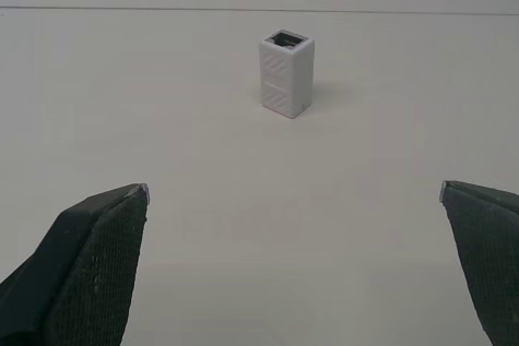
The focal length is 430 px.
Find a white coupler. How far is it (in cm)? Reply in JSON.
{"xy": [286, 72], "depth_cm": 20.5}
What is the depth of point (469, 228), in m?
0.090
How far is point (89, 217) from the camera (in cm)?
7.4
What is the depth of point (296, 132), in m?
0.214
